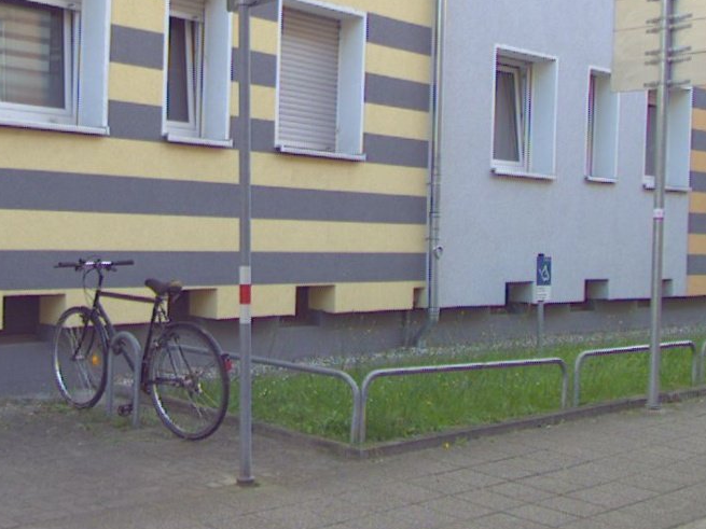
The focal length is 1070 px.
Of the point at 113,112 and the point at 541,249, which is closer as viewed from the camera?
the point at 113,112

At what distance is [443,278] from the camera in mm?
11588

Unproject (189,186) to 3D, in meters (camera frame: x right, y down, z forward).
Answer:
(-1.33, -0.60, 8.60)

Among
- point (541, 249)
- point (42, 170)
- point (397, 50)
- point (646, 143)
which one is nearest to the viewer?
point (42, 170)

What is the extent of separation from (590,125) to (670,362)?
3791mm

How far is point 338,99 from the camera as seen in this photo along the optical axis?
1052cm

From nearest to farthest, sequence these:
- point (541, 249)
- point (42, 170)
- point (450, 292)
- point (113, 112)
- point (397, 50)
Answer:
point (42, 170) < point (113, 112) < point (397, 50) < point (450, 292) < point (541, 249)

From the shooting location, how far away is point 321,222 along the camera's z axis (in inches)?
394

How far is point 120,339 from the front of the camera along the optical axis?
22.9 ft

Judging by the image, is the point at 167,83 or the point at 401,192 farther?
the point at 401,192

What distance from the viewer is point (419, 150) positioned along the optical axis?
11165 millimetres

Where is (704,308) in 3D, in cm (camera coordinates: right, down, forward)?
(479, 58, 1646)

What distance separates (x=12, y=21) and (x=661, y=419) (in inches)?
221

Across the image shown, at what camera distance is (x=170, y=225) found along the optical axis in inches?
333

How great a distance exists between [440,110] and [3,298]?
532cm

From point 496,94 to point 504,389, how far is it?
14.5 feet

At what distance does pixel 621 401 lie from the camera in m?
8.96

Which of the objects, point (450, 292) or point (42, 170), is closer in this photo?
point (42, 170)

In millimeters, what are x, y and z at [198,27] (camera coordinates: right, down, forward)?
(-1314, -1944, 8995)

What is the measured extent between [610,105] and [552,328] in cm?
288

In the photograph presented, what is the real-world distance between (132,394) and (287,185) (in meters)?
3.05

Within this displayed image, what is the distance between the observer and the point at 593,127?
14.4 meters

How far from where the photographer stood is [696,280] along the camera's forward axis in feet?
51.9
